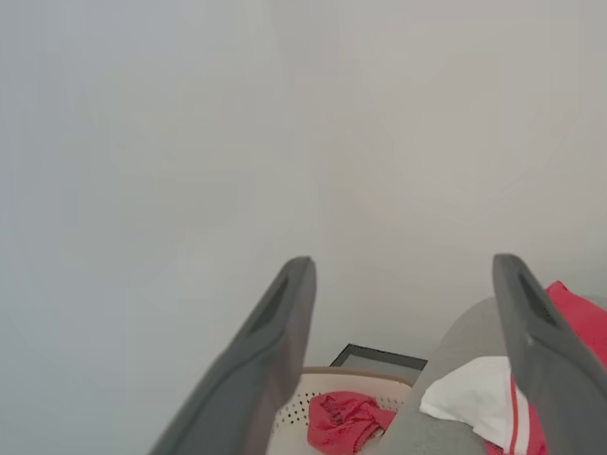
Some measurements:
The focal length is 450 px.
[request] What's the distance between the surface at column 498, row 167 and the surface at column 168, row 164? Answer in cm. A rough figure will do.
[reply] 48
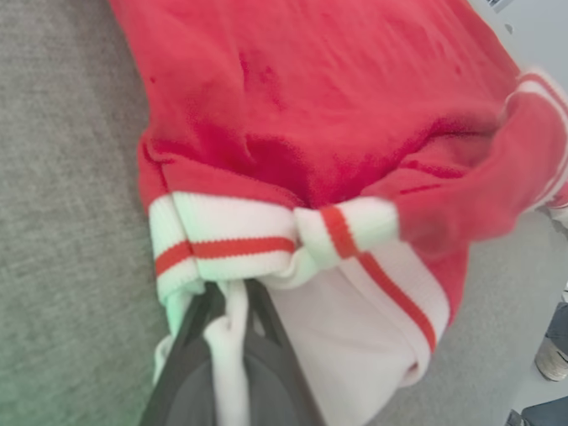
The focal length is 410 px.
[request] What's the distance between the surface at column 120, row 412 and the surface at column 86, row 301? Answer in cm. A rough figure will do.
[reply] 2
